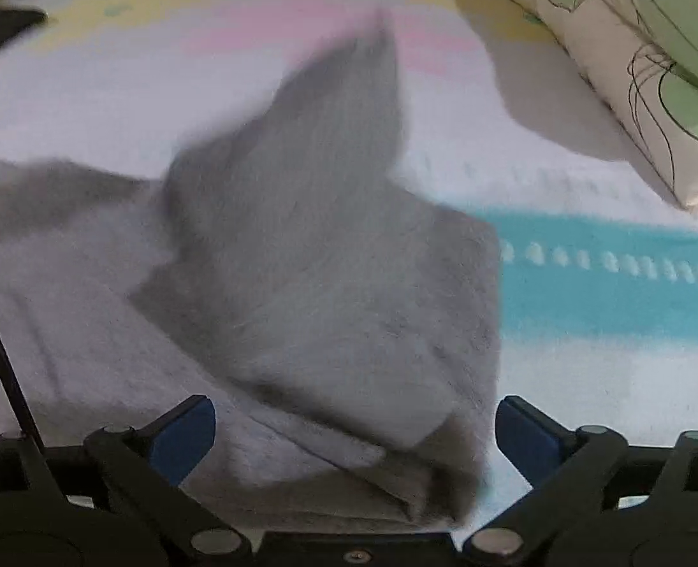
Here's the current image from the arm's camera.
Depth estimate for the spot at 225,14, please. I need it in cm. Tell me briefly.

Around 49.2 cm.

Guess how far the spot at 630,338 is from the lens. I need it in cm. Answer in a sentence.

I'd say 22.2 cm.

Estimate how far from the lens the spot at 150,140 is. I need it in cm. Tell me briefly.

31.7 cm from the camera.

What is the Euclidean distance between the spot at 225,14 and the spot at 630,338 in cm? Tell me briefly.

Around 53.7 cm, point to point.

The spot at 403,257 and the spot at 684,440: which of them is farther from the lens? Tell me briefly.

Farther: the spot at 403,257

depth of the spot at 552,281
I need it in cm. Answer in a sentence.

Its depth is about 24.4 cm.

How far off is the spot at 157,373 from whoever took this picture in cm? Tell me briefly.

Close to 19.6 cm.

